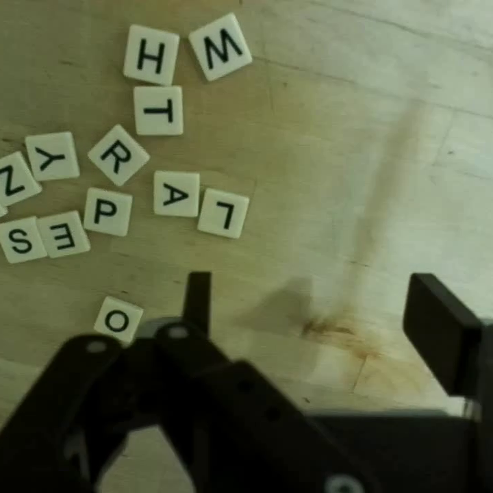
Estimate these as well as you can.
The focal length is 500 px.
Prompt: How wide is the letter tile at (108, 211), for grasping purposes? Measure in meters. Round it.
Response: 0.02 m

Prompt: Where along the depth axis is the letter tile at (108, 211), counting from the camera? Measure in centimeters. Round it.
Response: 21 cm

